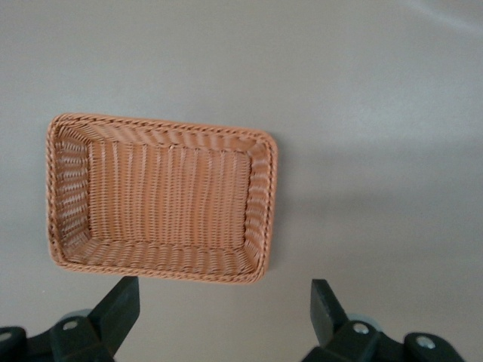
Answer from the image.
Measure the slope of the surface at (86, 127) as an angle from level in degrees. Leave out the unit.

66

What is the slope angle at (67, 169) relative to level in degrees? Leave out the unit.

67

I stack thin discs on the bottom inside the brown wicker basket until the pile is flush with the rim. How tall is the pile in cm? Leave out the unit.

5.8

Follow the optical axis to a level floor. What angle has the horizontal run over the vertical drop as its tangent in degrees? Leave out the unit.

7

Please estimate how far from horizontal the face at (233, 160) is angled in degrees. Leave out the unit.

1

